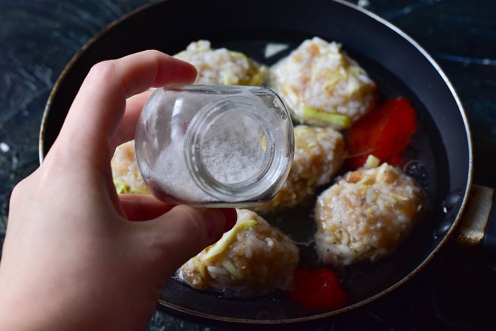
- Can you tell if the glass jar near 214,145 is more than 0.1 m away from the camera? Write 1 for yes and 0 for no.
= 1
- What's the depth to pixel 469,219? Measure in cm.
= 31.5
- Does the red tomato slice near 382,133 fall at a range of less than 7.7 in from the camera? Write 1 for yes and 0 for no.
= 0
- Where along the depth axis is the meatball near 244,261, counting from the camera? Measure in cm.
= 31.0
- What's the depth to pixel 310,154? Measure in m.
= 0.349
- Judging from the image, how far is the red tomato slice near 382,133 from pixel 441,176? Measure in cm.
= 4.0
